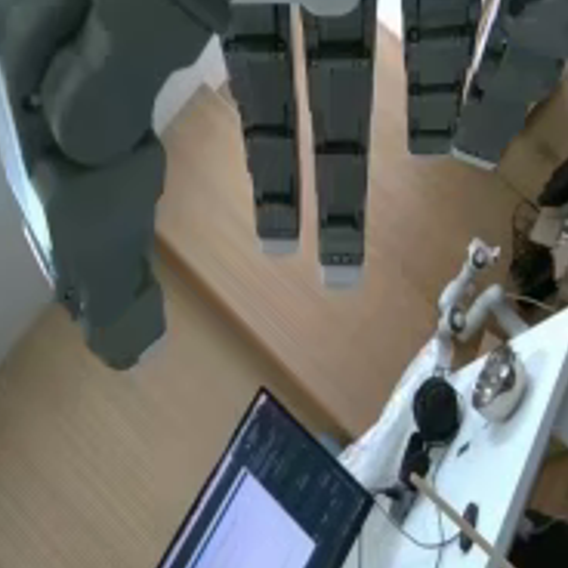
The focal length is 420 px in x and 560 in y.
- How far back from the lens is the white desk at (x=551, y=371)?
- About 0.69 metres.
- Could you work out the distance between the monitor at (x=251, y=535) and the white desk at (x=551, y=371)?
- About 0.65 metres.
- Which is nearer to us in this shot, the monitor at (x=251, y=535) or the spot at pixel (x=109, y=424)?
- The monitor at (x=251, y=535).
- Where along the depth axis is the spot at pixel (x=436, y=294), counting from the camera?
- About 2.95 metres.
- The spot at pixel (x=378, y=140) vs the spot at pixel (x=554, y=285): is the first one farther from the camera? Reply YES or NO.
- YES.
